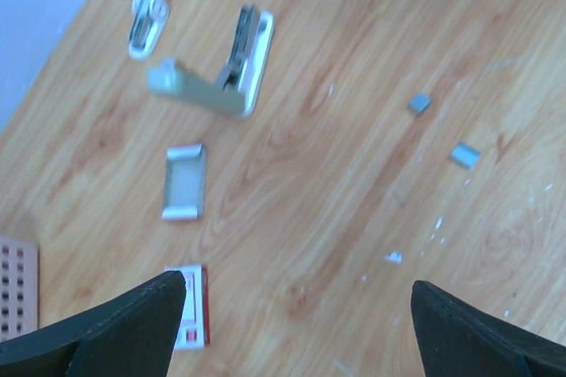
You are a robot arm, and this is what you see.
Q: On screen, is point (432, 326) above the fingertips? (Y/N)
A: N
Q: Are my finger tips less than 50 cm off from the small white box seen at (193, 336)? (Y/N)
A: Y
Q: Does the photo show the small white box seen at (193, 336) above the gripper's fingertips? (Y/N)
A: N
